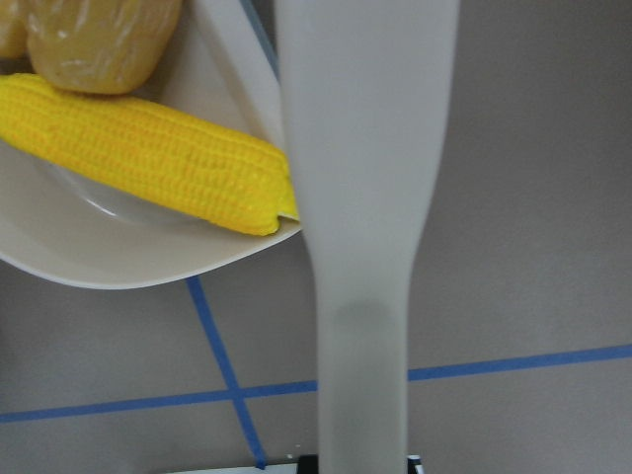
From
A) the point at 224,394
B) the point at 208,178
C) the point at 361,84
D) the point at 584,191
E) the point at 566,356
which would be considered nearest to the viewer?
the point at 361,84

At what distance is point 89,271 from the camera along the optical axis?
25.5cm

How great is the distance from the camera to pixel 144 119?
0.233 m

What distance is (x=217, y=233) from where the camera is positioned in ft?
0.873

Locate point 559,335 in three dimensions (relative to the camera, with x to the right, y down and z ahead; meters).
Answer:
(0.162, 0.067, 0.305)

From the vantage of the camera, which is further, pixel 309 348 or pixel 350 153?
pixel 309 348

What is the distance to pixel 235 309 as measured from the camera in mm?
327

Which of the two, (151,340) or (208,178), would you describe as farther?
(151,340)

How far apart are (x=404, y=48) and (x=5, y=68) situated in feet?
0.739

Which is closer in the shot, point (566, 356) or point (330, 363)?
point (330, 363)

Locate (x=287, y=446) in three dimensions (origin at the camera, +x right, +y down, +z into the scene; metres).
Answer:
(-0.024, 0.175, 0.379)

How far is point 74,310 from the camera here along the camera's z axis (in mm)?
346

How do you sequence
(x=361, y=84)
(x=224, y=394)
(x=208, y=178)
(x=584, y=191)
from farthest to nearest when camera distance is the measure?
(x=224, y=394)
(x=584, y=191)
(x=208, y=178)
(x=361, y=84)

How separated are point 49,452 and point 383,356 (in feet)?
1.381

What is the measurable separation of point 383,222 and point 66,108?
185 millimetres

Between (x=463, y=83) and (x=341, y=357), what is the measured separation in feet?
0.579

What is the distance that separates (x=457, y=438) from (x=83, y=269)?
0.294m

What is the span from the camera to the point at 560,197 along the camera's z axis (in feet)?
0.874

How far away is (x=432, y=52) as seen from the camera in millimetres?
126

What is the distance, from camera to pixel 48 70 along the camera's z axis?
211mm

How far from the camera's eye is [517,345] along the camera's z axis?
31.2 centimetres

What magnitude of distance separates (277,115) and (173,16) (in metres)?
0.071

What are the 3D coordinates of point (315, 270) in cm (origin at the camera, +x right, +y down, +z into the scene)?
(-0.1, 1.1, 14.0)
